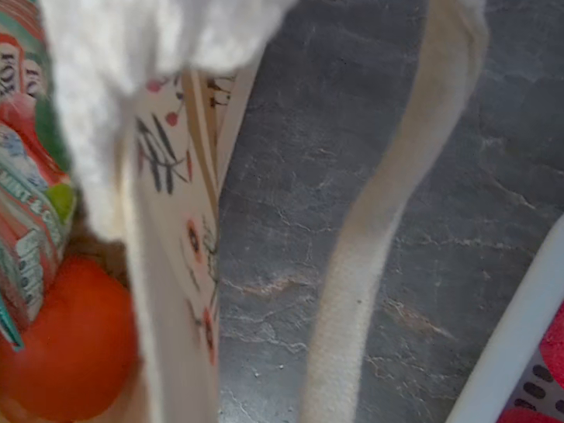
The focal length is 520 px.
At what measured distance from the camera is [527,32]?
0.311 m

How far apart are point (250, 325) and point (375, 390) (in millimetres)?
78

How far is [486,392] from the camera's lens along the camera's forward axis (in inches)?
8.25

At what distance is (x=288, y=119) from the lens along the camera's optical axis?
1.074 feet

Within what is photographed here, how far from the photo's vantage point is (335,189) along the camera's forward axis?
32.3 centimetres

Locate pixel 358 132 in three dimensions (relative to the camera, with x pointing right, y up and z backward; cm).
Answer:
(4.2, 4.5, -32.2)

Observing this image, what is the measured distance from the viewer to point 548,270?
207 millimetres

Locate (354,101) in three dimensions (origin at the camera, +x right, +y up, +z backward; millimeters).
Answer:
(40, 62, -322)

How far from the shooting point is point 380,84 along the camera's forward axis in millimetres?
320

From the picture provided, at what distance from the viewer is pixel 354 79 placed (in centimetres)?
32.3

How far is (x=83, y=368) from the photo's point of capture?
23.7 centimetres

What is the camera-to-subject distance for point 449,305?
31.4cm

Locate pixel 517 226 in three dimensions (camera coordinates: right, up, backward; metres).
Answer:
(0.122, -0.006, -0.310)

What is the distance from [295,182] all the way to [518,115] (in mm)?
125
